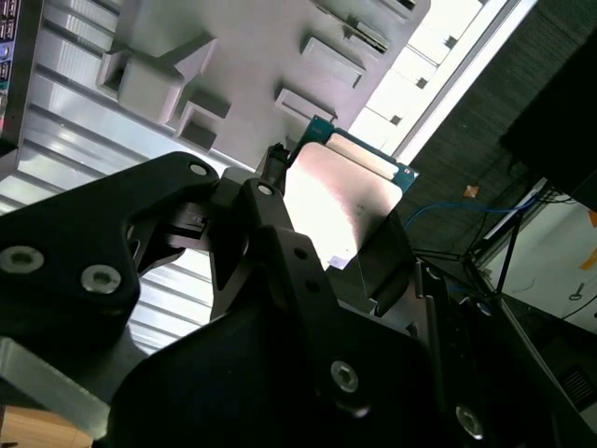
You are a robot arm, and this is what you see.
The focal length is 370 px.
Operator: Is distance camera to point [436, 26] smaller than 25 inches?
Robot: yes
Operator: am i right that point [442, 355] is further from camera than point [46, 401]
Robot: yes
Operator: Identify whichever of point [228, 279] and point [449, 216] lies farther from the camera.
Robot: Given point [228, 279] and point [449, 216], the farther one from the lens is point [449, 216].
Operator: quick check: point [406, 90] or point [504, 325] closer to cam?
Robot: When point [406, 90] and point [504, 325] are compared by distance to the camera, the closer is point [504, 325].
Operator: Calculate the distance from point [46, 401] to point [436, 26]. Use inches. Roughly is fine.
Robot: Point [46, 401] and point [436, 26] are 14 inches apart.
